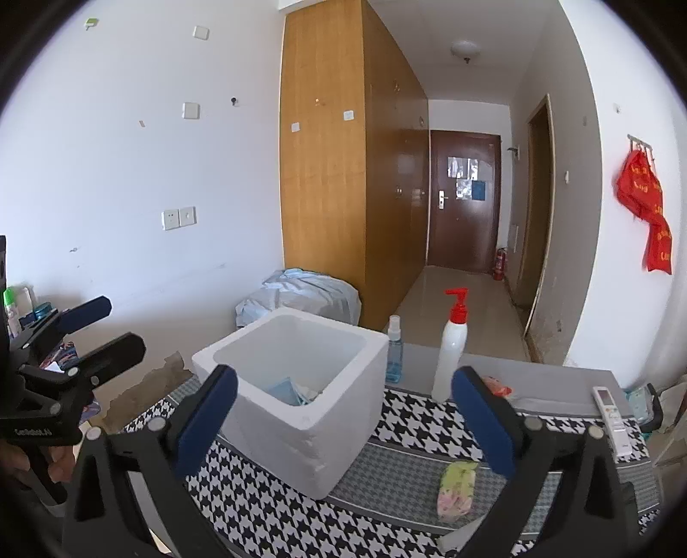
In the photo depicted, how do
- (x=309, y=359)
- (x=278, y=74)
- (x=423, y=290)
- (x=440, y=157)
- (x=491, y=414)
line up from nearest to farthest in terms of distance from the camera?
(x=491, y=414), (x=309, y=359), (x=278, y=74), (x=423, y=290), (x=440, y=157)

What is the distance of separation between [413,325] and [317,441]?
2073 millimetres

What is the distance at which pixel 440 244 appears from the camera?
362.0cm

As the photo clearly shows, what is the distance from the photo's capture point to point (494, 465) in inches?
2.39

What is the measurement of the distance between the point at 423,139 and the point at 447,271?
183.5cm

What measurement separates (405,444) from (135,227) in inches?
45.26

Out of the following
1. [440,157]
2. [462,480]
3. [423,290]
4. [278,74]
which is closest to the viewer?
[462,480]

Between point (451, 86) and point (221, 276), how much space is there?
333.0 cm

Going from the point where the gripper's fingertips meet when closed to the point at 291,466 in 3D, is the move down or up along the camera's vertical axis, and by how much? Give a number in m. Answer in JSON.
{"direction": "down", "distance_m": 0.145}

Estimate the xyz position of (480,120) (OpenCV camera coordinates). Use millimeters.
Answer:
(1901, -2389, 2712)

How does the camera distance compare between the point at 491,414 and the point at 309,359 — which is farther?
the point at 309,359

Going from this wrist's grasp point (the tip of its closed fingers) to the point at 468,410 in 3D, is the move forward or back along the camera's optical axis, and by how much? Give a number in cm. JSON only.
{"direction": "back", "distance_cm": 4.4}

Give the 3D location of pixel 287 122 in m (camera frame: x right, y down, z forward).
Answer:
(-0.359, -1.073, 1.382)

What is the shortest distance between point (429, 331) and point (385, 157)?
1380 mm

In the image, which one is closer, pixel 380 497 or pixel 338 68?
pixel 380 497

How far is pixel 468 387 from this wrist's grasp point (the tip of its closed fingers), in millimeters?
62

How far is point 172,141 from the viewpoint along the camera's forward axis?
0.832 metres

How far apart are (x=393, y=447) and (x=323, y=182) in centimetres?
142.0

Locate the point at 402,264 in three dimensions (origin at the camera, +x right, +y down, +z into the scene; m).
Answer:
(0.545, -0.256, 2.403)

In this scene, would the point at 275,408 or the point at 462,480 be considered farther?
the point at 462,480

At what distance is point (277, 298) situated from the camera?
55.73 inches

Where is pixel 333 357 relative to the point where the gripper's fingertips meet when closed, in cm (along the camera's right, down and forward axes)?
(-1.5, 5.3, 22.3)

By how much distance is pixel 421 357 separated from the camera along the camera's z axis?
52.9cm

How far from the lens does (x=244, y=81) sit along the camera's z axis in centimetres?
104.7

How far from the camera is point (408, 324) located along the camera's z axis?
2188 mm

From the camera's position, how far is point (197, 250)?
3.653 ft

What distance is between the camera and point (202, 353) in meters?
0.273
